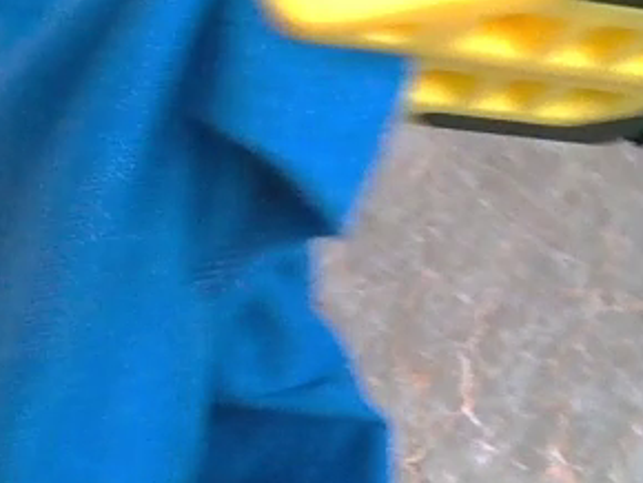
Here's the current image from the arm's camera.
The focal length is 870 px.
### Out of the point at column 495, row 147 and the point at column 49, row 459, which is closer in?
The point at column 49, row 459

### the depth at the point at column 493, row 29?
About 10.6 centimeters

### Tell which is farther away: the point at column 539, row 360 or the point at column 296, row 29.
The point at column 539, row 360

